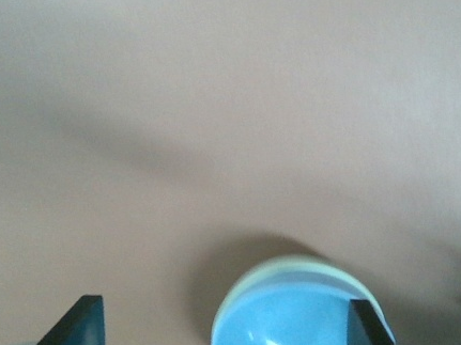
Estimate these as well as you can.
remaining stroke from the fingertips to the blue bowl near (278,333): 174 millimeters.
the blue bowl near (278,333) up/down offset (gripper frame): Down by 95 millimeters.
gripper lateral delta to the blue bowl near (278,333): Right by 32 millimeters.
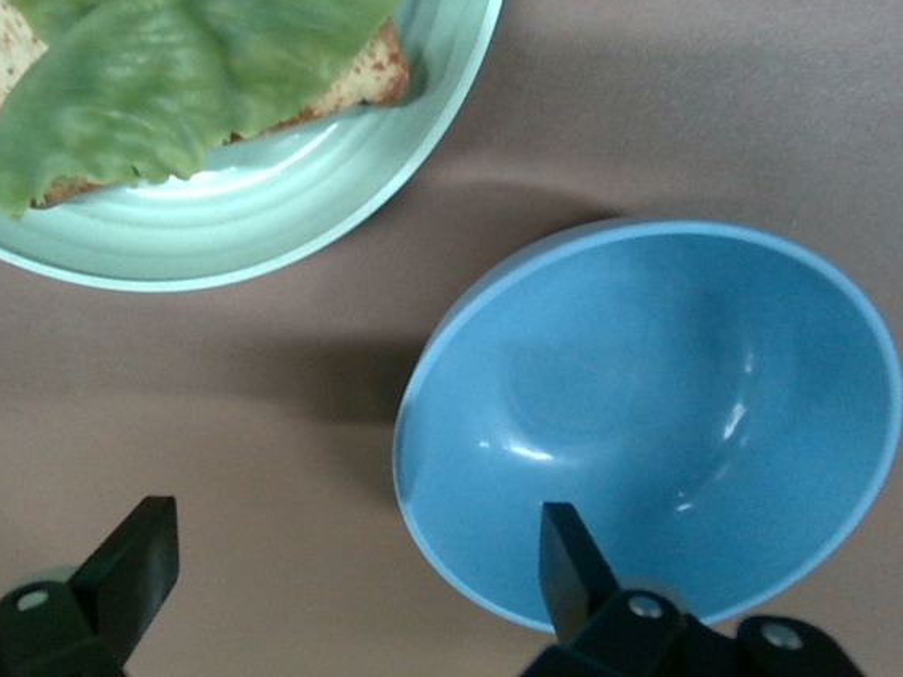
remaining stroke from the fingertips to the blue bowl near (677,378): 46 millimeters.
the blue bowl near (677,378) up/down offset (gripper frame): Up by 32 millimeters.
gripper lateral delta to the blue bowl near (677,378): Right by 104 millimeters.
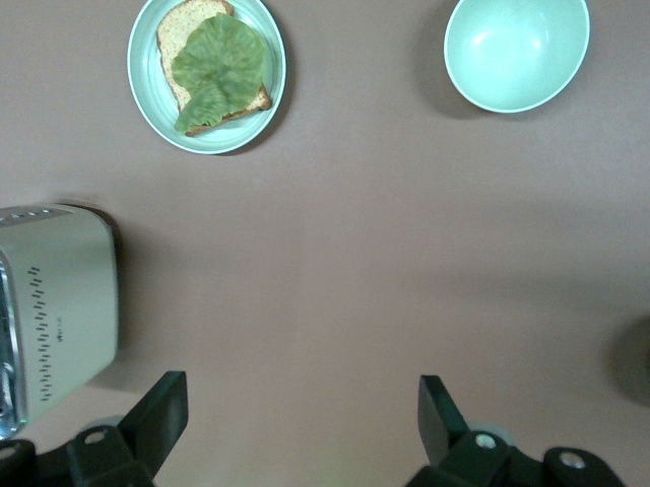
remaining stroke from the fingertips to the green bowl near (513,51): 281 millimeters.
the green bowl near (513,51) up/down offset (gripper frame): Up by 252 millimeters.
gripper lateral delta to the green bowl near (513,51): Right by 210 millimeters.
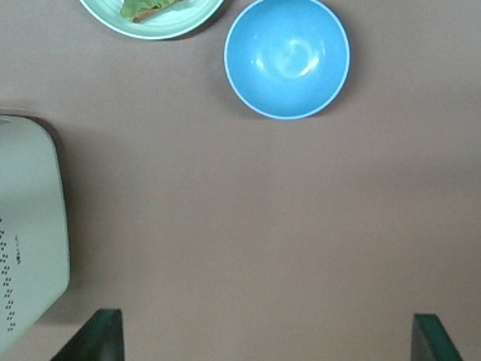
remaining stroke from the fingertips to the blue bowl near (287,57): 419 millimeters.
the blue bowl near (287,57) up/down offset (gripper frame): Up by 139 millimeters.
